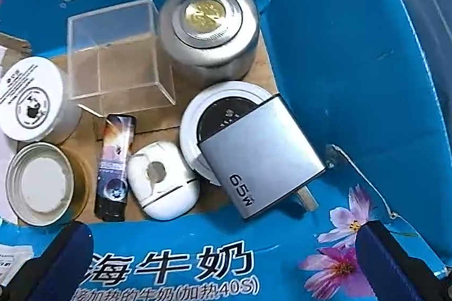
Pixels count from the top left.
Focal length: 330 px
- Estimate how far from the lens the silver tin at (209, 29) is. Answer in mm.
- 205 mm
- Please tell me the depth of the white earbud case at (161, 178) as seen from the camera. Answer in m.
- 0.223 m
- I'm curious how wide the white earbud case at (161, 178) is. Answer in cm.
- 4.5 cm
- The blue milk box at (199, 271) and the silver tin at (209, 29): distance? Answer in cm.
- 14.9 cm
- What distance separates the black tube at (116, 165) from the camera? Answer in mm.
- 239 mm
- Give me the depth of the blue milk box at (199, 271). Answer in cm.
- 17.4 cm
